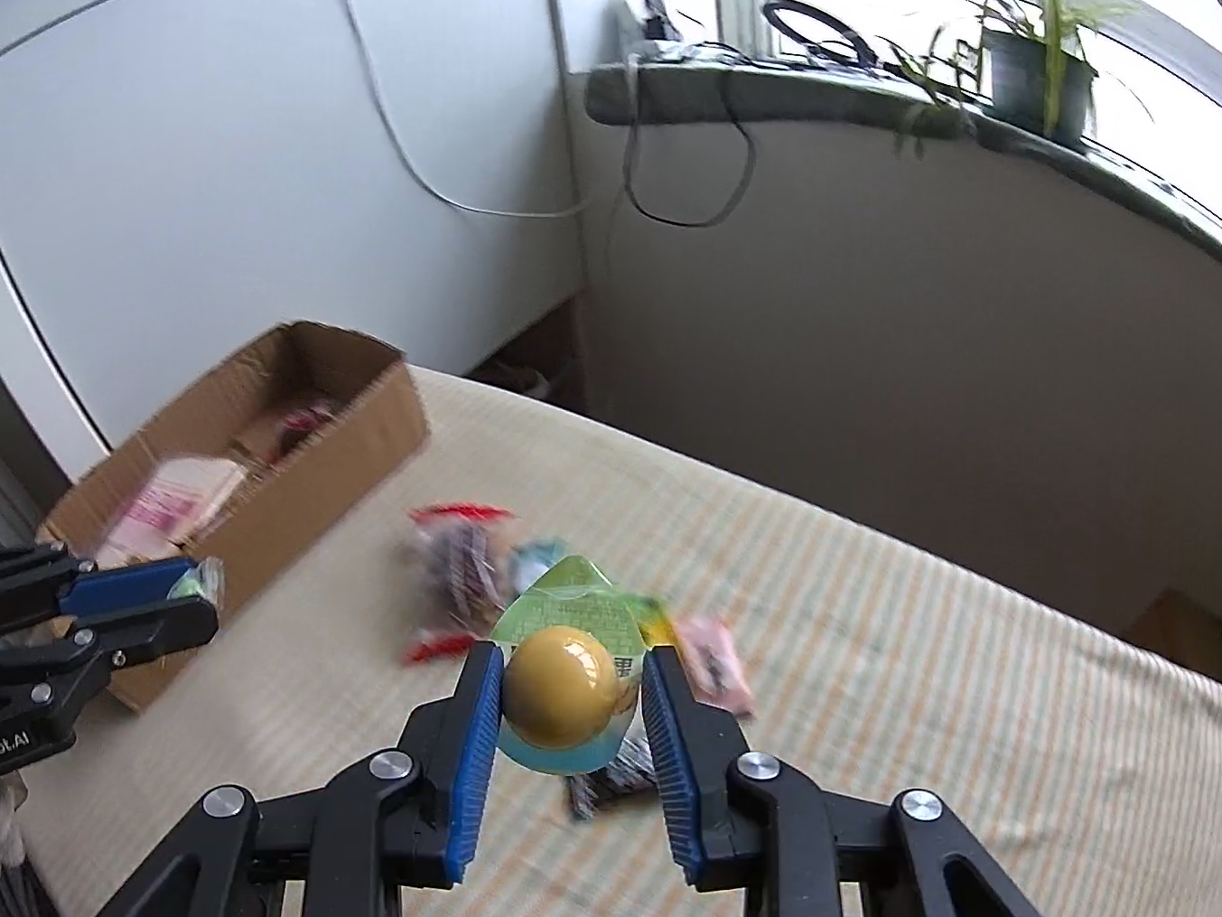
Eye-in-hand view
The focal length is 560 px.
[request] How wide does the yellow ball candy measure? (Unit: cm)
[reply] 2.5 cm.
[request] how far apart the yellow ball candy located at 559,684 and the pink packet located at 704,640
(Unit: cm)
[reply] 13.4 cm.
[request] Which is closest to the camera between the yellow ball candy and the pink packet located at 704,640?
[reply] The yellow ball candy.
